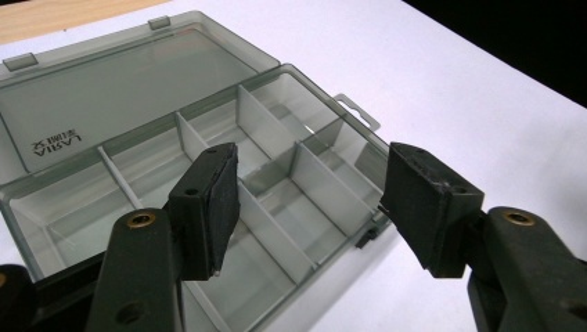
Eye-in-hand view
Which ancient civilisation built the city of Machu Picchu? The Inca civilisation
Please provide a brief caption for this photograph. Open compartment box beneath a gripper
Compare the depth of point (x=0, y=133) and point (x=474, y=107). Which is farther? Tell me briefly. The farther one is point (x=474, y=107).
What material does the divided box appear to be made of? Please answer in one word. Plastic
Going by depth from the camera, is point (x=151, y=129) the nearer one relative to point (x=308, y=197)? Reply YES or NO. YES.
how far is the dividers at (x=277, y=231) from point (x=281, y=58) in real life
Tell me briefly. About 8.1 inches, straight-line.
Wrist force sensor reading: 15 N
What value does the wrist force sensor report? 15 N
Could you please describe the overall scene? An open, translucent grey box with several empty compartments rests on a white surface. Its lid is folded back and bears dark printed lettering. Two black gripper fingers extend into view in the foreground.
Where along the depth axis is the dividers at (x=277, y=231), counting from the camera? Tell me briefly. Close to 6.3 inches.
